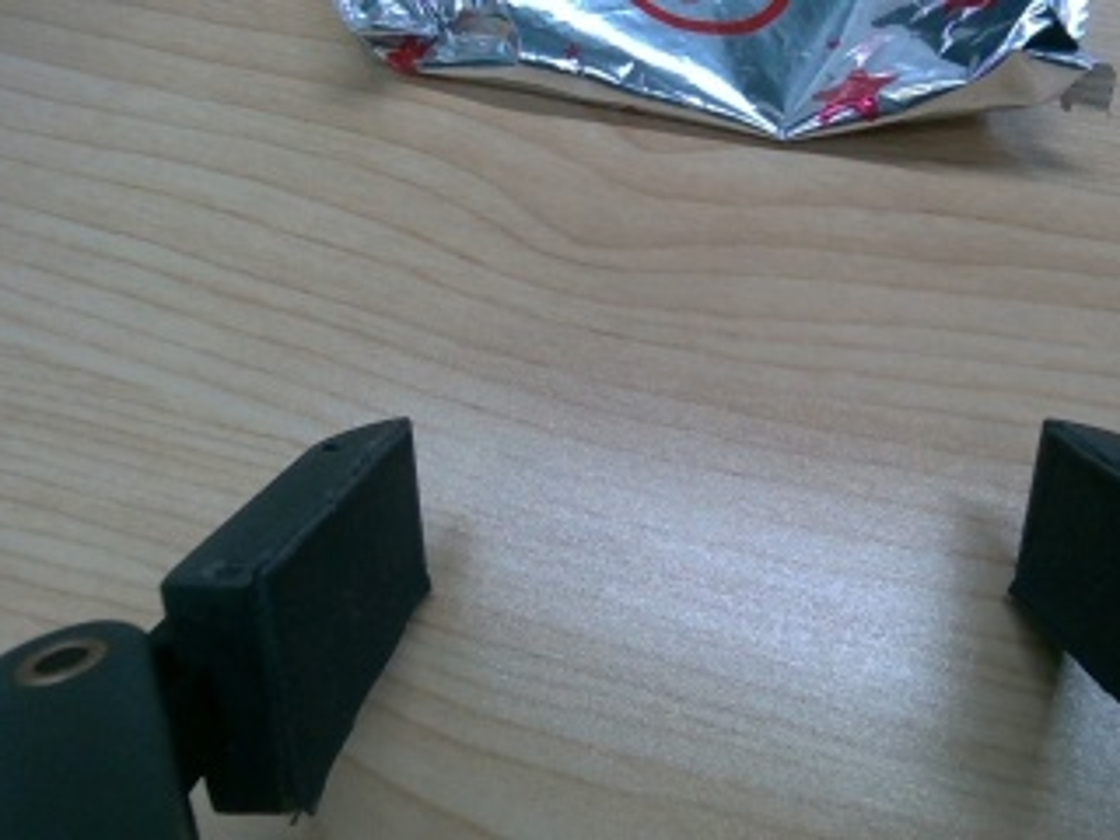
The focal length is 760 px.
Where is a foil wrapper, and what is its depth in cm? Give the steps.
Location: (775, 68)
Edges: (400, 70), (1111, 70)
Span in pixels = 1111 − 400 = 711 px
Physical span ≈ 12.7 cm
Distance = focal length × physical span / span in pixels = 760 × 12.7 / 711 = 13.6 cm
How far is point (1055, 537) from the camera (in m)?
0.085
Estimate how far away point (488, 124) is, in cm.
14.4
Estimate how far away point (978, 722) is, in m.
0.093
